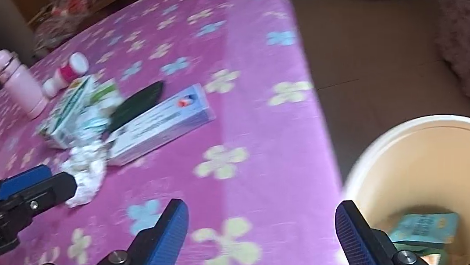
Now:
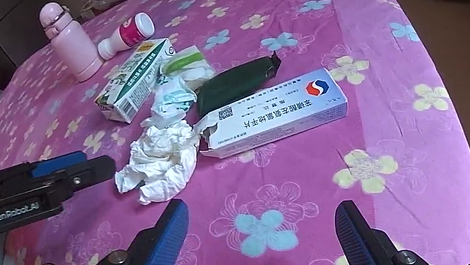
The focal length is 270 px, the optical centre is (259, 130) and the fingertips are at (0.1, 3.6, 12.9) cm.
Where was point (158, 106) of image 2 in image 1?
[77, 131]
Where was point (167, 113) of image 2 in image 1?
[84, 136]
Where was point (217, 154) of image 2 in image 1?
[116, 162]
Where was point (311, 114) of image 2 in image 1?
[178, 122]
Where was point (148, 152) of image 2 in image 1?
[72, 167]
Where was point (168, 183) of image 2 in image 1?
[85, 188]
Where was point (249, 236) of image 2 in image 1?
[136, 220]
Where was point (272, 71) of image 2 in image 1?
[159, 93]
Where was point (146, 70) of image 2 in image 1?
[75, 104]
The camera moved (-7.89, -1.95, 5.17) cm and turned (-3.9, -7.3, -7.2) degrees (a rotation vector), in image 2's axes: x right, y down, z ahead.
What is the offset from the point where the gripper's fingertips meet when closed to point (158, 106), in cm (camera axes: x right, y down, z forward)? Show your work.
Same point in image 1: (77, 131)
Lens distortion: too large to triangulate
Estimated depth ~ 22.7 cm
Right of the camera ~ -8.9 cm
Down from the camera ~ -2.1 cm
From the fingertips = (right, down, depth) - fingertips = (-8.9, -2.1, 22.7) - (0.1, 3.6, 12.9) = (-9.0, -5.7, 9.8) cm
Between the fingers? no
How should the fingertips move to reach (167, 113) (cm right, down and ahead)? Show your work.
Same point in image 1: (84, 136)
Lens distortion: too large to triangulate
Estimated depth ~ 22.9 cm
Right of the camera ~ -8.1 cm
Down from the camera ~ -1.5 cm
From the fingertips = (right, down, depth) - fingertips = (-8.1, -1.5, 22.9) - (0.1, 3.6, 12.9) = (-8.2, -5.1, 10.0) cm
Between the fingers? no
